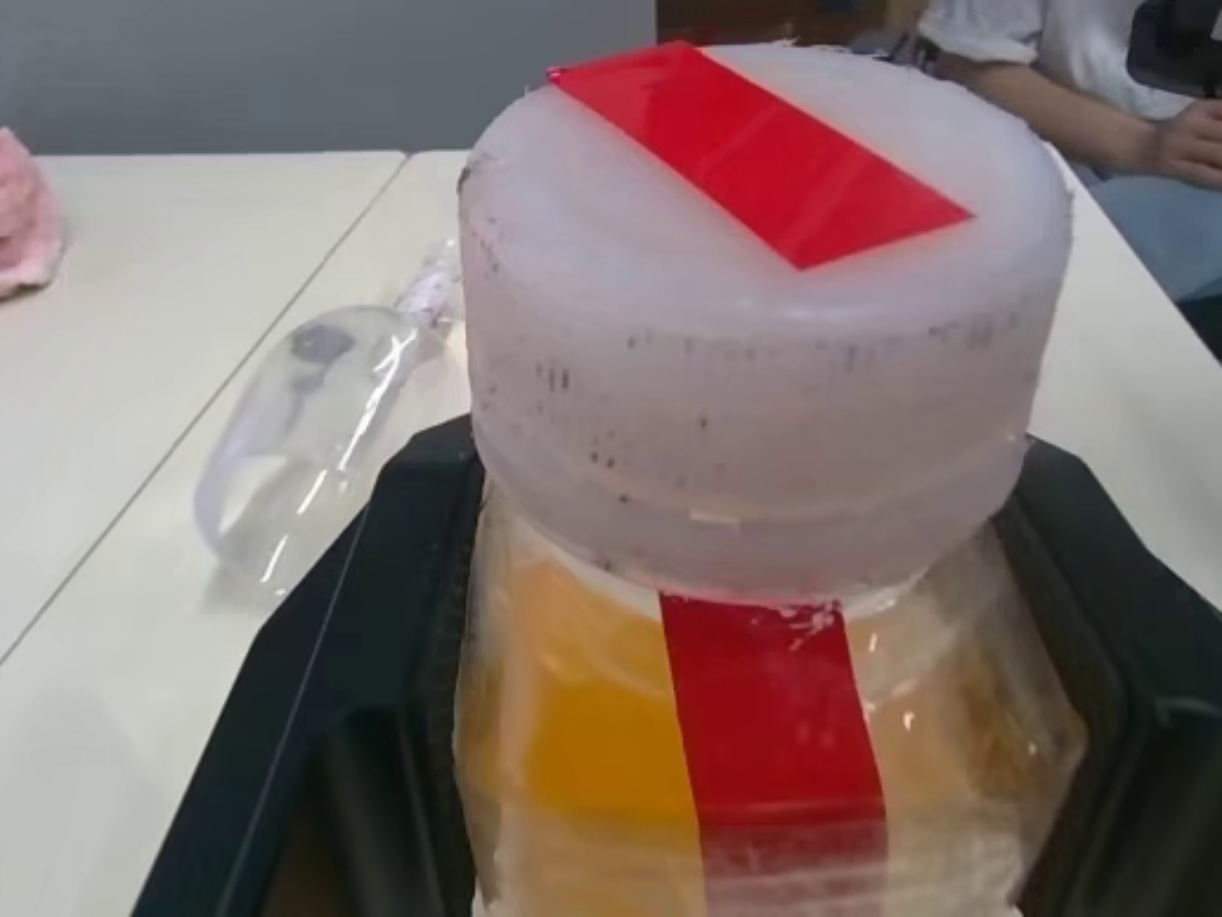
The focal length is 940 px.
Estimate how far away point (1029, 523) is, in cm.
6.8
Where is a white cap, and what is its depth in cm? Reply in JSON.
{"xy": [729, 421], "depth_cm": 5.3}
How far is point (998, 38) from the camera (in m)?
0.930
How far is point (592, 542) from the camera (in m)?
0.061
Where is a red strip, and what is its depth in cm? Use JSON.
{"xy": [717, 138], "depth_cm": 6.6}
